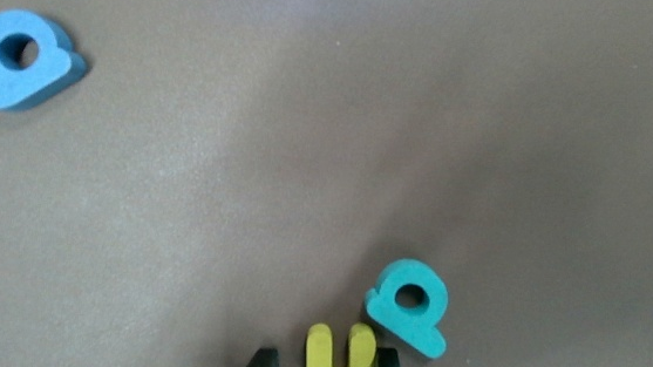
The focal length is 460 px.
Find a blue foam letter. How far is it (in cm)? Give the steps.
Location: (11, 87)
Opposite edges: (33, 13), (33, 106)
Span in pixels = 106 - 13 = 93 px
Actual span: about 2.7 cm
Depth = focal length * actual span / span in pixels = 460 * 2.7 / 93 = 13.4 cm
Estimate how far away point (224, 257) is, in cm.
15.2
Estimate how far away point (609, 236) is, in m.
0.163
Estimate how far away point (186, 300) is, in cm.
15.2
